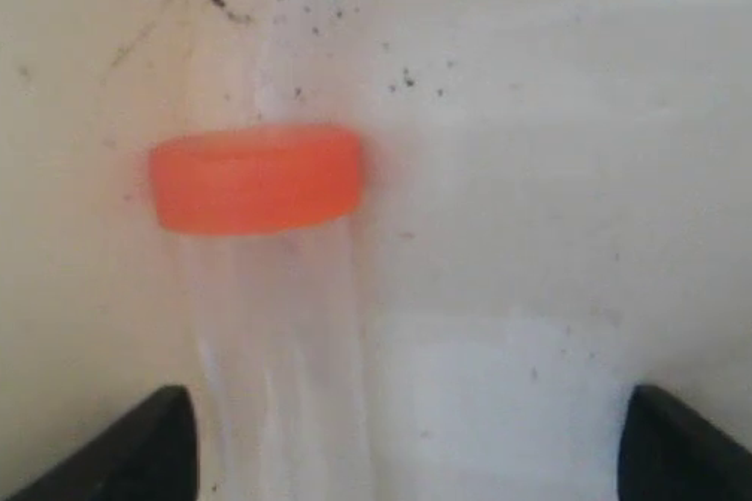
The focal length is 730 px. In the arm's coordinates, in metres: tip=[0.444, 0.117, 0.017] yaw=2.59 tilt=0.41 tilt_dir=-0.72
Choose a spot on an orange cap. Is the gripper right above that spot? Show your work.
Orange cap: at (255, 179)
Going straight down, the gripper lands at: (432, 412)
Error right in the picture ≈ -0.019 m
Error up in the picture ≈ 0.044 m
Picture right, in the arm's axes = (cos(yaw), sin(yaw)) = (cos(2.59), sin(2.59)) = (-0.852, 0.524)
Picture up, in the arm's axes = (-sin(yaw), cos(yaw)) = (-0.524, -0.852)
Move = error right × picture right + error up × picture up = -0.019 × (-0.852, 0.524) + 0.044 × (-0.524, -0.852) = (-0.007, -0.047) m
New position = tip + move = (0.444, 0.117) + (-0.007, -0.047) = (0.437, 0.070) m
Distance to move = √((-0.007)² + (-0.047)²) = 0.048 m
Lined up (within 0.02 m)? 0.048 ≥ 0.02, so no
